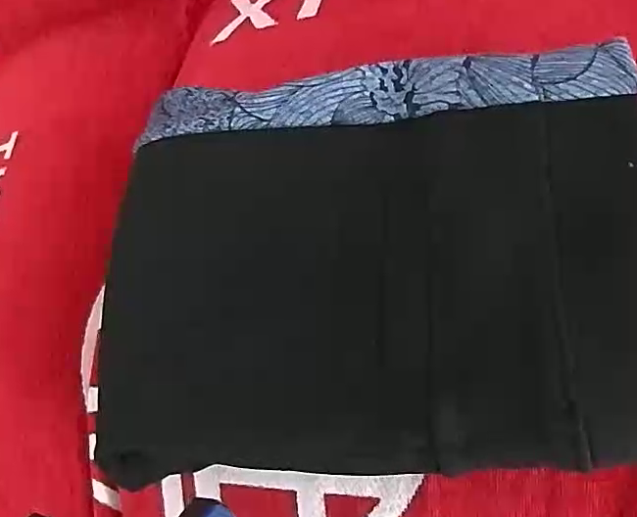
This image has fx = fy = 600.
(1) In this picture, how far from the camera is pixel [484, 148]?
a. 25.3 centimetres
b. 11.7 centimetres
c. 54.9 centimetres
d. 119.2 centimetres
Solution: a
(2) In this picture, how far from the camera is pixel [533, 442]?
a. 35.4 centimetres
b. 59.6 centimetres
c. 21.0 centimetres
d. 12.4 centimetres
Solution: c
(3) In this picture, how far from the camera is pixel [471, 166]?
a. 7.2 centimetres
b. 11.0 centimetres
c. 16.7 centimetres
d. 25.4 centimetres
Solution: d
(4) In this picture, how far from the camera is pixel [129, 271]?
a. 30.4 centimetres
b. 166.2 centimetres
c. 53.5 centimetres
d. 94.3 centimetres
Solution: a
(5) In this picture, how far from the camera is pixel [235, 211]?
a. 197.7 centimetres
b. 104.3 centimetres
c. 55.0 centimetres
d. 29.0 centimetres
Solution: d
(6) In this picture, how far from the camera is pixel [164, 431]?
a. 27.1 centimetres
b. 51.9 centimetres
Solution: a
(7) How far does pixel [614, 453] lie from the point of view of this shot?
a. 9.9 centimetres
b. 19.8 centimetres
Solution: b
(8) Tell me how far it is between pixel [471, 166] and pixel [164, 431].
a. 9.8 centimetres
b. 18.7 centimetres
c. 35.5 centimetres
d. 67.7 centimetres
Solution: b
